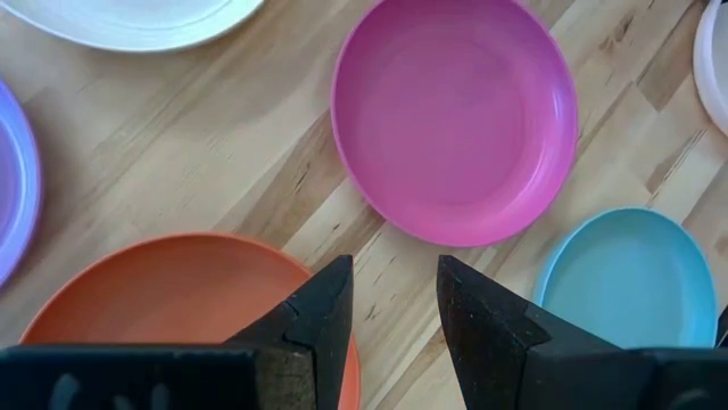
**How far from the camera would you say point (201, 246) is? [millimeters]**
230

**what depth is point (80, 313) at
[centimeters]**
21.5

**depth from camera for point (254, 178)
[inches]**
10.1

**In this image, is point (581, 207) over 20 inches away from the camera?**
No.

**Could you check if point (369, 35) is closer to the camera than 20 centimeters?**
No.

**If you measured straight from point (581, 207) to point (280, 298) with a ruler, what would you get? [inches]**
10.4

